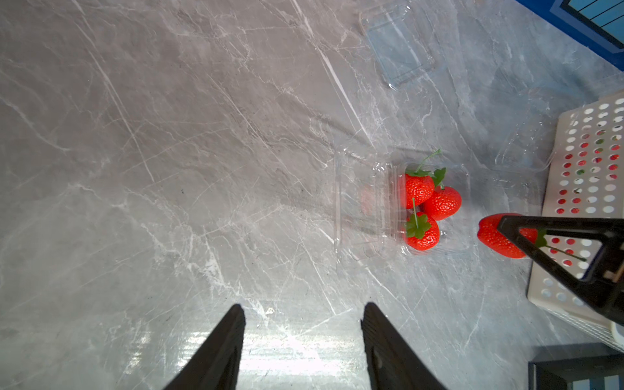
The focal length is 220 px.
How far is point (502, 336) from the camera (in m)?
0.304
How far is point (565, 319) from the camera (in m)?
0.332
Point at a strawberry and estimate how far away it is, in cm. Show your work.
Pixel: (443, 203)
Edges: (431, 194), (454, 213)
Apparent size = sqrt((454 - 431)^2 + (213 - 194)^2) = 30 px
Actual size: about 3.6 cm
Depth = focal length * actual size / apparent size = 220 * 3.6 / 30 = 26.4 cm
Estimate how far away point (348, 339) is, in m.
0.238
